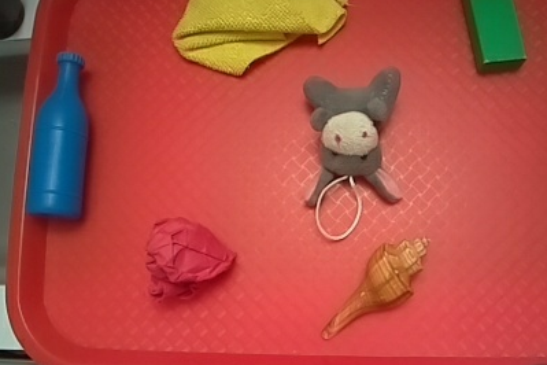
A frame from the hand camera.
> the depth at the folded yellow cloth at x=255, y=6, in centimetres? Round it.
~30 cm
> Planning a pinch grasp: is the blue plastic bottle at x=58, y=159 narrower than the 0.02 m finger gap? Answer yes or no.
No
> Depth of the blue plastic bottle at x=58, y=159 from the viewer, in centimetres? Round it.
~28 cm
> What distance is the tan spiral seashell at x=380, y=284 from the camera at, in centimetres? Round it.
~27 cm
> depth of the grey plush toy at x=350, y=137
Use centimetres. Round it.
~27 cm
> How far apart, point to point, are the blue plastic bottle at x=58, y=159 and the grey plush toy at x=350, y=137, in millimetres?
~186 mm
